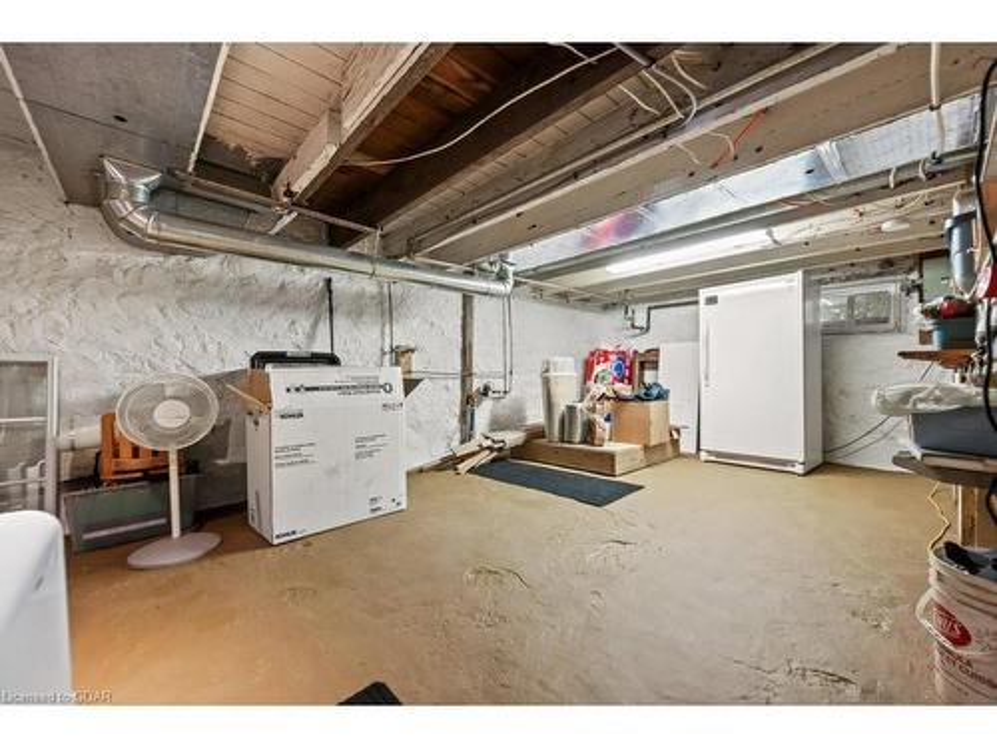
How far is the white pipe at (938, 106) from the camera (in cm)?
113.2
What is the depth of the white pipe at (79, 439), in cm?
217.4
